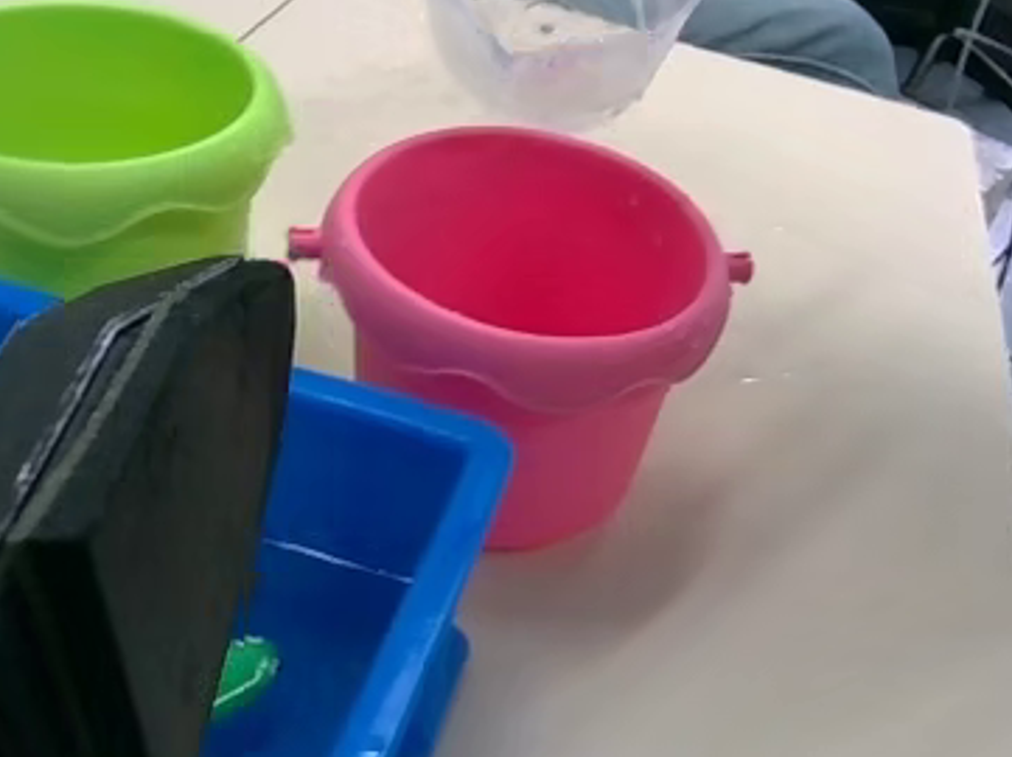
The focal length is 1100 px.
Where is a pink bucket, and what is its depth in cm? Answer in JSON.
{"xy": [531, 284], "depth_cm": 35.5}
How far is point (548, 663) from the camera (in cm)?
30.1
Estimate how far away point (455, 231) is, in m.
0.344
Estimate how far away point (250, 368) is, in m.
0.087
